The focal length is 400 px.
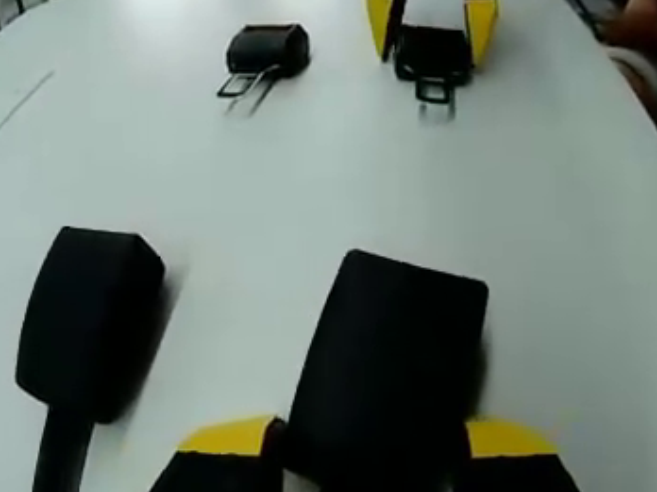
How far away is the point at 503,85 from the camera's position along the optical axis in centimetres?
23.3

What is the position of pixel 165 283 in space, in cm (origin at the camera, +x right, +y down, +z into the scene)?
(-7.1, 1.7, 16.3)

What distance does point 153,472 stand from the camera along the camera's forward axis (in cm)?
11.7

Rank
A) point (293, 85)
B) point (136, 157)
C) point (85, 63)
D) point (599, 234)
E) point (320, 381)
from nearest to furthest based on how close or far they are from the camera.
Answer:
point (320, 381) → point (599, 234) → point (136, 157) → point (293, 85) → point (85, 63)

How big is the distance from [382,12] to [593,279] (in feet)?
0.70

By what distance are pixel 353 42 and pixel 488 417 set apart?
10.62 inches

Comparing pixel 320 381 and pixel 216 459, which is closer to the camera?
pixel 216 459

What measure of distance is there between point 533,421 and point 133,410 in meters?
0.15

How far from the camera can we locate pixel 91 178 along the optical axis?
21.0cm

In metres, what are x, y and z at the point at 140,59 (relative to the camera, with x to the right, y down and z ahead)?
(-0.171, -0.163, 0.300)

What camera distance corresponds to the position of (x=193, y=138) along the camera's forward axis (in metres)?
0.22

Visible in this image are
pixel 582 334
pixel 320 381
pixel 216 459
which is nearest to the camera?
pixel 216 459

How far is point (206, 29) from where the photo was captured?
12.72 inches

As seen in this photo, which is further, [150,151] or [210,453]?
[150,151]

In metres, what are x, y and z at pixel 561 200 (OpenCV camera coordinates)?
(0.115, -0.021, 0.173)

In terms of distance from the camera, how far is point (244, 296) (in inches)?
6.19

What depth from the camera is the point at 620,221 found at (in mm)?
162

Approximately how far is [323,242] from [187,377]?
0.08 m

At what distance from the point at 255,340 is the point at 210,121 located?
0.14 meters

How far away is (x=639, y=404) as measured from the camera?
112 mm

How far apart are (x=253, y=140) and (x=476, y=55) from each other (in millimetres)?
152

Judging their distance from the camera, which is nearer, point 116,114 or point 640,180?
point 640,180

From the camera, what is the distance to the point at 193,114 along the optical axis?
0.23 metres
